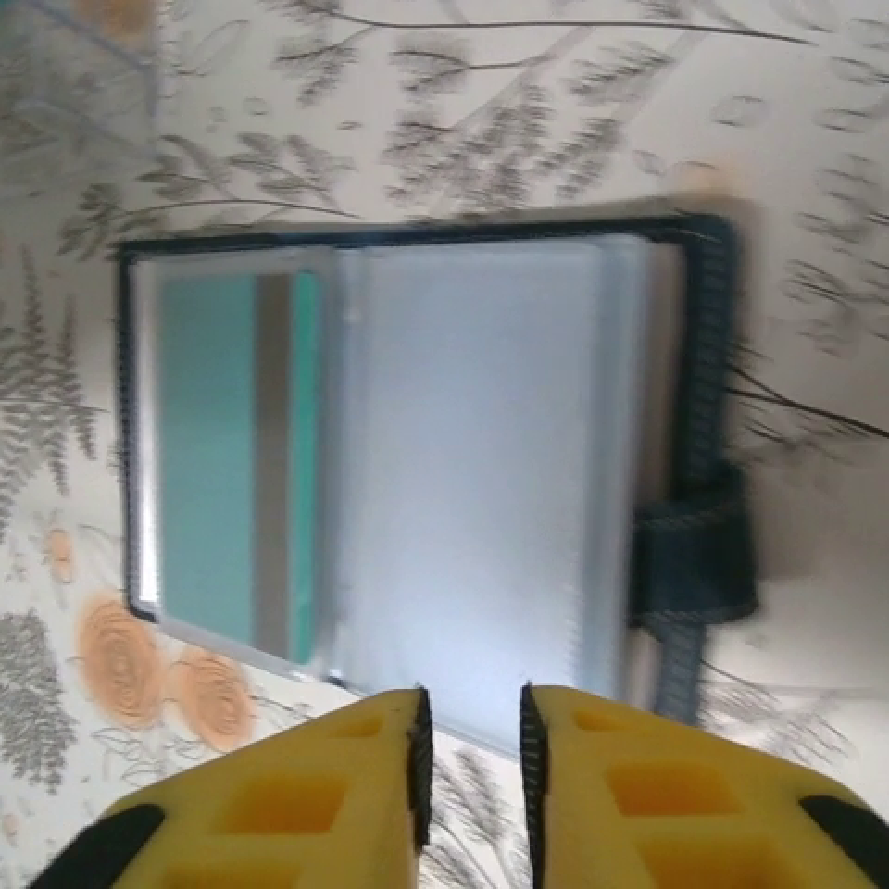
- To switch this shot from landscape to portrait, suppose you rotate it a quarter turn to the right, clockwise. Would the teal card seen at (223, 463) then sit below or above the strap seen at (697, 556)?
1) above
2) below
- 1)
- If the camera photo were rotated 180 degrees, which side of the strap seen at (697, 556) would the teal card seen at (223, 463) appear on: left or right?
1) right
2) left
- 1)
